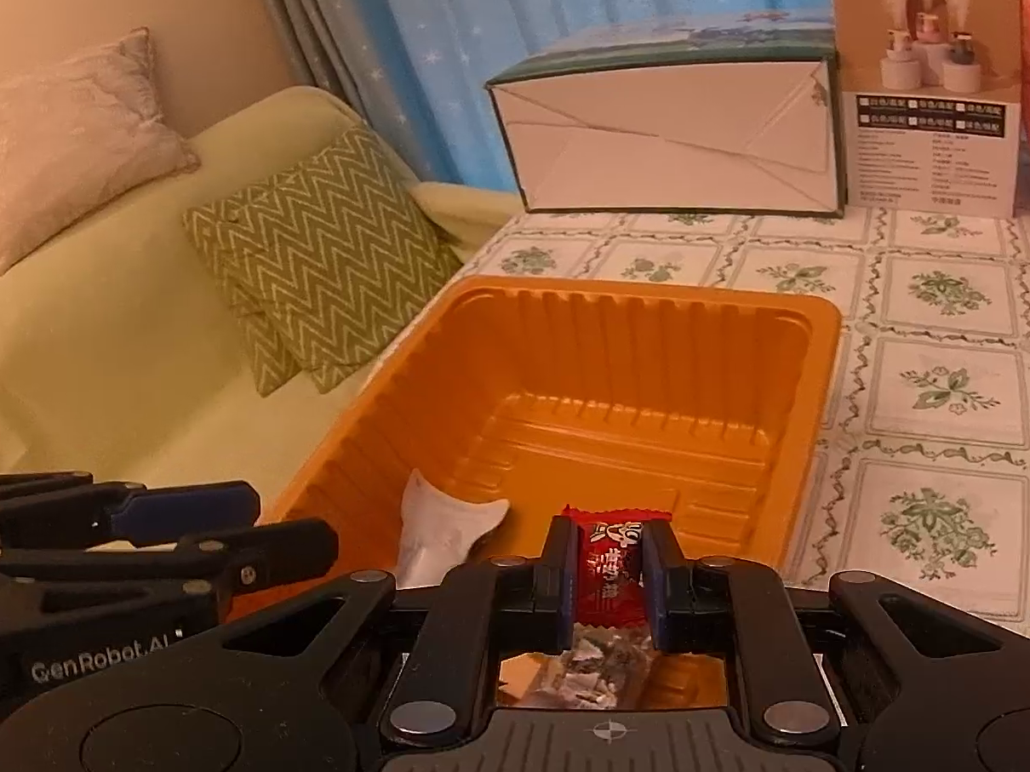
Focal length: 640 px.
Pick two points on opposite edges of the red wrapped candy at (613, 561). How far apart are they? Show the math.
Real span ~ 2.5 cm
Opposite edges: (612, 627), (615, 510)
Apparent span = sqrt((615 - 612)**2 + (627 - 510)**2) = 117 px
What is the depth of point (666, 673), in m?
0.22
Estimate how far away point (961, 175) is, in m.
0.40
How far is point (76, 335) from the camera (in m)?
0.83
